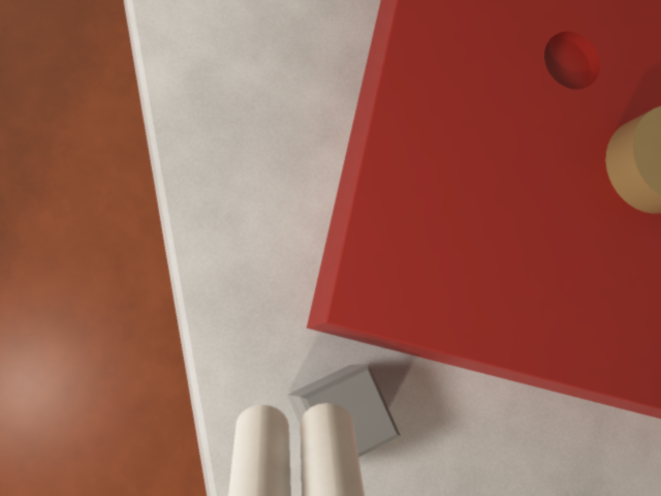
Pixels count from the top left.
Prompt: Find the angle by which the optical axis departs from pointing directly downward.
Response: 18°

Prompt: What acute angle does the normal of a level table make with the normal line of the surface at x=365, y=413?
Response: 0°

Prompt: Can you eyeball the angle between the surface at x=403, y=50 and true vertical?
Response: 90°

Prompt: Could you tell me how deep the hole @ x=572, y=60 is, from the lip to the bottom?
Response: 6 millimeters

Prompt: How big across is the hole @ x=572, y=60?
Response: 25 millimeters

